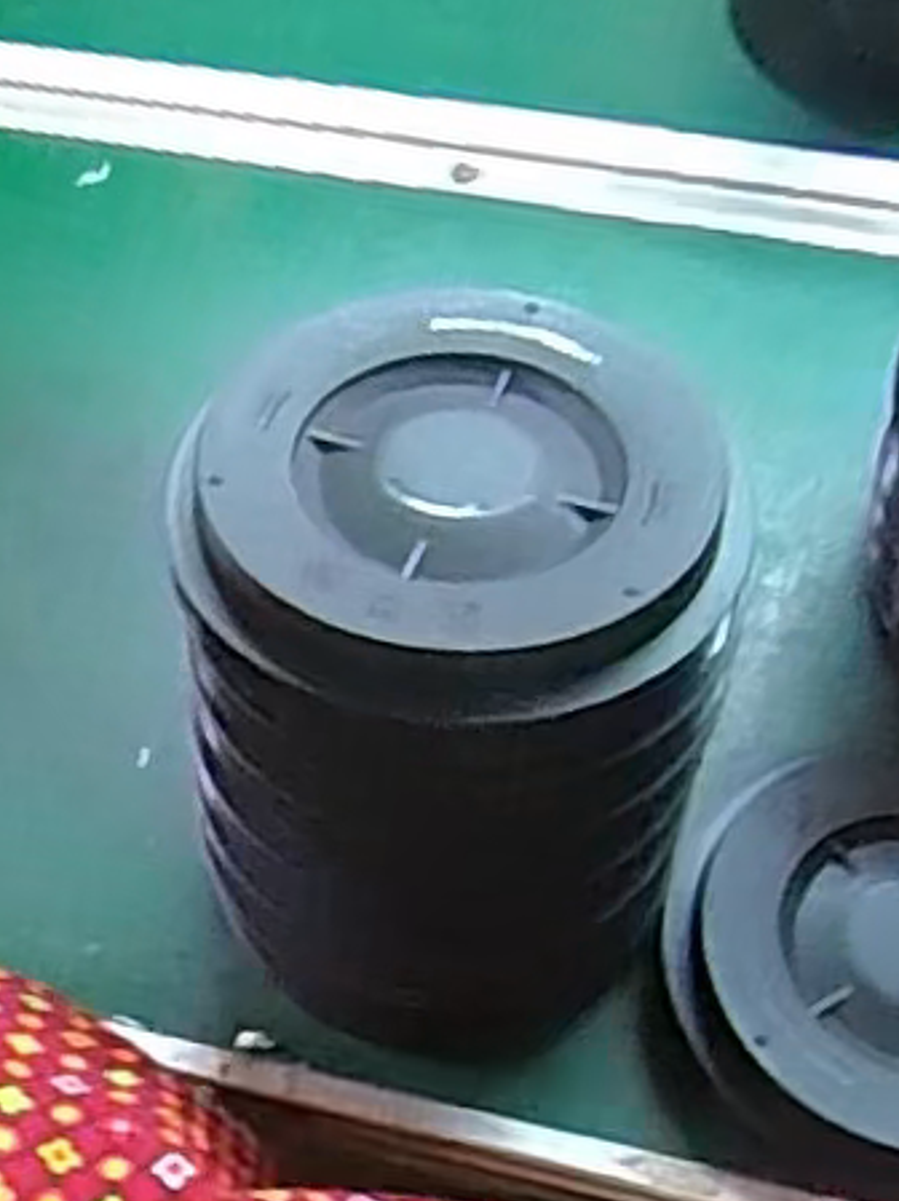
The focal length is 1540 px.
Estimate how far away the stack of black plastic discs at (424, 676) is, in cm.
37.1
